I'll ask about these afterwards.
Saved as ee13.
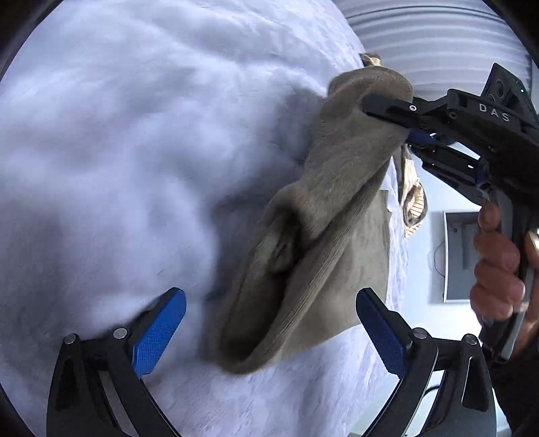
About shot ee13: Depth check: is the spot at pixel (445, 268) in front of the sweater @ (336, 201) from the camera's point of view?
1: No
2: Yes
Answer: 1
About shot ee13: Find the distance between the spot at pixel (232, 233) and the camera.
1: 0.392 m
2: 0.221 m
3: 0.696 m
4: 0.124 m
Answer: 4
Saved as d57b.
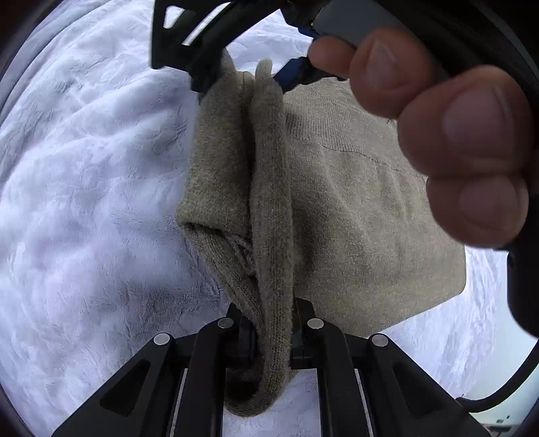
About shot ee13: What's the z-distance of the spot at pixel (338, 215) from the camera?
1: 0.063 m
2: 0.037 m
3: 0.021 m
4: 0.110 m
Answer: 4
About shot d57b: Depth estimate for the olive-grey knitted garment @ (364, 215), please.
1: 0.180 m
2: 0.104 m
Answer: 1
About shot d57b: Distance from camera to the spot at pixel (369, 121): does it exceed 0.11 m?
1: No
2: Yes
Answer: 2
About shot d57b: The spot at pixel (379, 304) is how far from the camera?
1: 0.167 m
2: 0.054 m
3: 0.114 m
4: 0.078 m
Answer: 1
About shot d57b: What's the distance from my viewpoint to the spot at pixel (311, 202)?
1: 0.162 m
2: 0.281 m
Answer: 1
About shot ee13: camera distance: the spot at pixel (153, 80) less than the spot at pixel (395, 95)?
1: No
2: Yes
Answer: 2
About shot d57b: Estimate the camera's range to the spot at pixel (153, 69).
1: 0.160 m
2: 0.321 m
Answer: 1
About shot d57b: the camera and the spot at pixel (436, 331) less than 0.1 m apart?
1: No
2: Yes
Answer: 1
